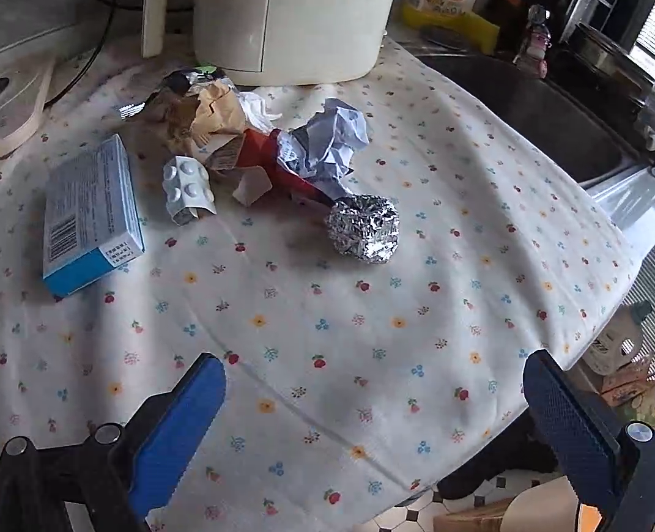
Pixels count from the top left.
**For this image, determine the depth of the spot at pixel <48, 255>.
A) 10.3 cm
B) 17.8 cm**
B) 17.8 cm

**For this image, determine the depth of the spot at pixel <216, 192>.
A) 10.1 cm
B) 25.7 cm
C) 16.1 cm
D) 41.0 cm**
B) 25.7 cm

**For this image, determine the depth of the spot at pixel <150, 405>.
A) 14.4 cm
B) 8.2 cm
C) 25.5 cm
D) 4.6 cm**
B) 8.2 cm

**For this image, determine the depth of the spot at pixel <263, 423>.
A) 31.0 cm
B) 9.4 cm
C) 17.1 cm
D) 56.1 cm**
C) 17.1 cm

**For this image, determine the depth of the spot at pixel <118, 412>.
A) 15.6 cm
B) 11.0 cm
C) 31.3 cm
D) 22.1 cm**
A) 15.6 cm

